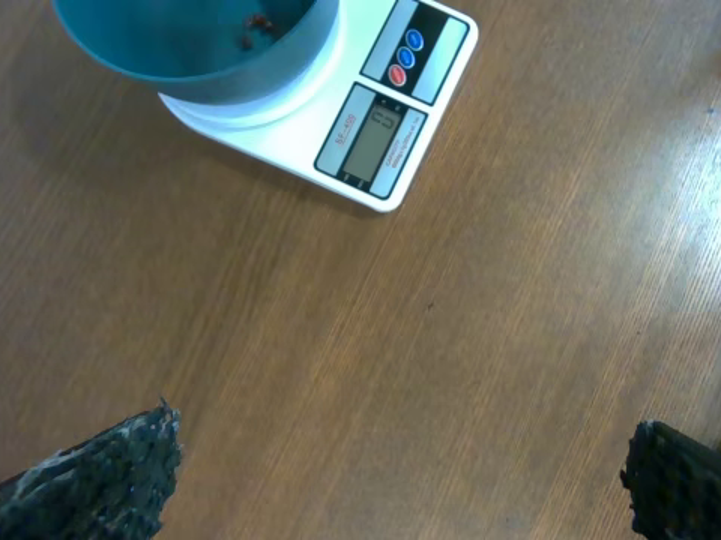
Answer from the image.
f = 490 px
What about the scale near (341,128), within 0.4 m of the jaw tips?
yes
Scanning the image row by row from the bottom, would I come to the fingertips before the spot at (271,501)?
no
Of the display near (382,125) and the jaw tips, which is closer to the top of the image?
the display near (382,125)
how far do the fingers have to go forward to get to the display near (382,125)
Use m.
0.270 m
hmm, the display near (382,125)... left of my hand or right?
left
